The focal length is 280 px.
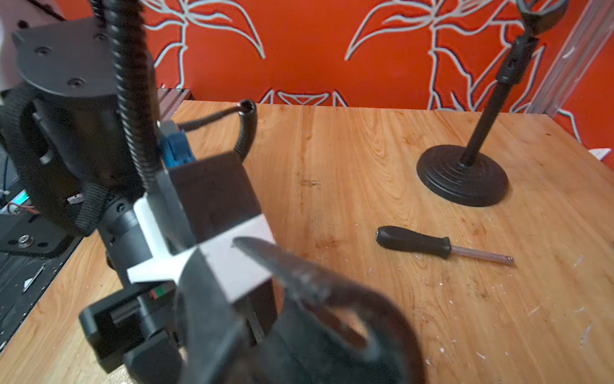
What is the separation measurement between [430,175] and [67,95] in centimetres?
40.4

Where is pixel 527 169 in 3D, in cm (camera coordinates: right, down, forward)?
(32.8, -3.1, 45.1)

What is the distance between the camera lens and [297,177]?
409mm

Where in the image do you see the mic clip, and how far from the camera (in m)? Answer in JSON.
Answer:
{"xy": [557, 16], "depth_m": 0.289}

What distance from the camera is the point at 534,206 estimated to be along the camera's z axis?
1.293 ft

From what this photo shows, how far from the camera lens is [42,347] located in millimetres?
224

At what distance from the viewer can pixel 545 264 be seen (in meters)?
0.33

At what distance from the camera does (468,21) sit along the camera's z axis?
530 mm

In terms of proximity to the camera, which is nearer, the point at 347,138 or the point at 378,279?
the point at 378,279

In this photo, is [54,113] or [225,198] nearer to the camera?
[225,198]

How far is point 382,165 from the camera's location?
0.44m

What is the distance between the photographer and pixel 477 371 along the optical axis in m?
0.24

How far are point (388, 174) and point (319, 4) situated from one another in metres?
0.31

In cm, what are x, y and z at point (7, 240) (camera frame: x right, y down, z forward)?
(-34.0, 5.1, 29.2)

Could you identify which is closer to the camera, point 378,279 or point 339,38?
point 378,279

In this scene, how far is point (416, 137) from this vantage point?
50.5 cm

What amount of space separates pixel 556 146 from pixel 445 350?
0.43m

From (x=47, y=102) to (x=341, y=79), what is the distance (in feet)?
1.77
